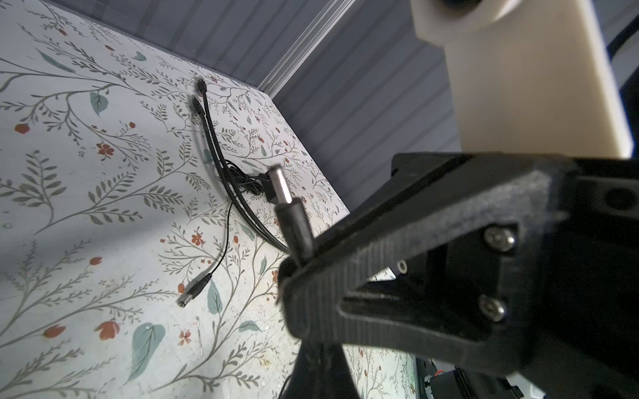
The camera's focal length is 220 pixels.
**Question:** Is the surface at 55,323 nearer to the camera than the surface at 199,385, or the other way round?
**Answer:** the surface at 55,323

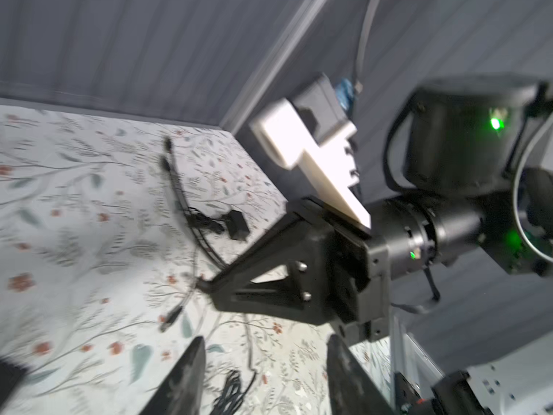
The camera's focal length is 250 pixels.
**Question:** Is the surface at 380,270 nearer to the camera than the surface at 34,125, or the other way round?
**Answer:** the surface at 380,270

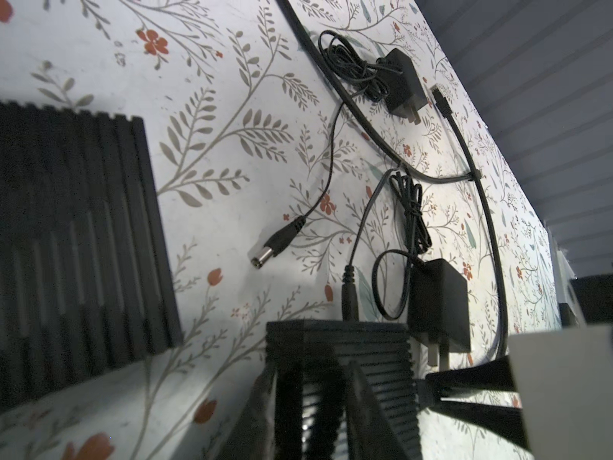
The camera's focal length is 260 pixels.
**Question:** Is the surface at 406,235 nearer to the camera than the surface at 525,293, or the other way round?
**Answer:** the surface at 406,235

